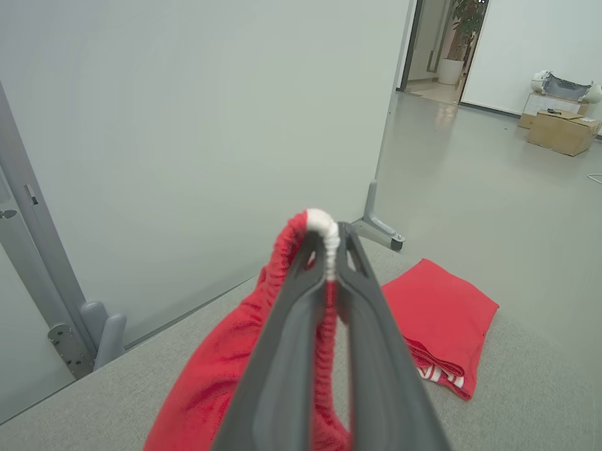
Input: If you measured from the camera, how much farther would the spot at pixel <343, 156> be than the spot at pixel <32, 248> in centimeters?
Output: ~48.4 cm.
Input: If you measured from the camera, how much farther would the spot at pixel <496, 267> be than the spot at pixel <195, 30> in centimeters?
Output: ~68.6 cm.
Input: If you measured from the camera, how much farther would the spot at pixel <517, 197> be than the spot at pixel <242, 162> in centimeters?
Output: ~99.2 cm.
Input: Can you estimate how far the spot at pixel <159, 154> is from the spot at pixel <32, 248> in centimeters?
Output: ~25.4 cm.
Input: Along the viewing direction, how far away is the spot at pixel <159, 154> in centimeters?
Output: ~58.8 cm.
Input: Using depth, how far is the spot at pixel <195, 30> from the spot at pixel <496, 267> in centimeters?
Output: ~131.8 cm.
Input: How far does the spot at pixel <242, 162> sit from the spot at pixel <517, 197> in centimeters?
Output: ~173.2 cm.
